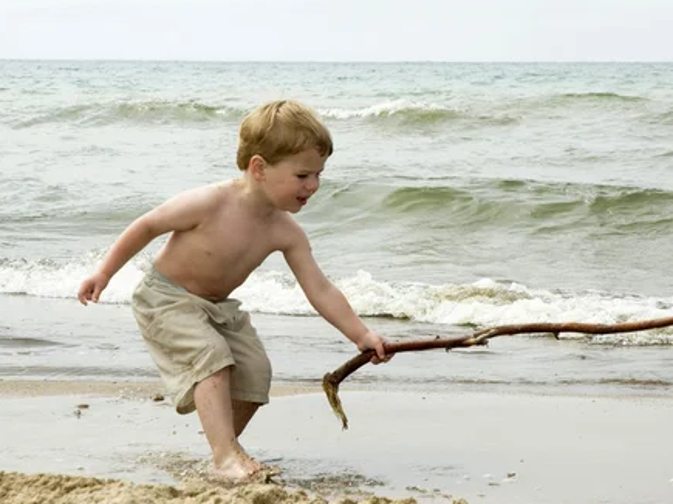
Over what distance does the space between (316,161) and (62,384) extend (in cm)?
195

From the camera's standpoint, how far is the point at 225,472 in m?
3.45

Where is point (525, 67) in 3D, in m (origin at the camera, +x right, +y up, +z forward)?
(9.00, 8.82, 55.28)

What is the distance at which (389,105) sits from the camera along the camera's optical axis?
1975 cm

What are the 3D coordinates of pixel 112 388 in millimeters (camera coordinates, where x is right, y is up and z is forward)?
(-926, -565, 4839)

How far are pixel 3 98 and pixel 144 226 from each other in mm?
23048

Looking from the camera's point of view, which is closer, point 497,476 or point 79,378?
point 497,476

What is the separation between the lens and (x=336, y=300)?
375 centimetres

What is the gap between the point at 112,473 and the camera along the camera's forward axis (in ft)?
11.6

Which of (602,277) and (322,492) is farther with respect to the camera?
(602,277)

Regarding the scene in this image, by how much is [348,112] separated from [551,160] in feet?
24.0

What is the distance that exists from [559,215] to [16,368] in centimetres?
614

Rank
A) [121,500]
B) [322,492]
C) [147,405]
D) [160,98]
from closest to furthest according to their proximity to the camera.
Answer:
[121,500] < [322,492] < [147,405] < [160,98]

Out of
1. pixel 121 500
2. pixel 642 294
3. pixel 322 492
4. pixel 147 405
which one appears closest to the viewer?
pixel 121 500

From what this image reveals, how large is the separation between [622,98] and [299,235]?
1782cm

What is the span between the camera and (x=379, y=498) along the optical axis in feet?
9.81

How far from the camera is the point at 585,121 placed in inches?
701

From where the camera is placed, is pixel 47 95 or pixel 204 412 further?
pixel 47 95

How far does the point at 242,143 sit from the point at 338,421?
1.21 meters

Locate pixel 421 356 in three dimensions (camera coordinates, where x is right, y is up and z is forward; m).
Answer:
(0.42, -0.51, 5.69)

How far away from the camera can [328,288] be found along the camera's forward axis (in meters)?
3.78

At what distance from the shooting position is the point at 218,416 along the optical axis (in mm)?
3546

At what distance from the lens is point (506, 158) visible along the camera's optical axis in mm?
14240
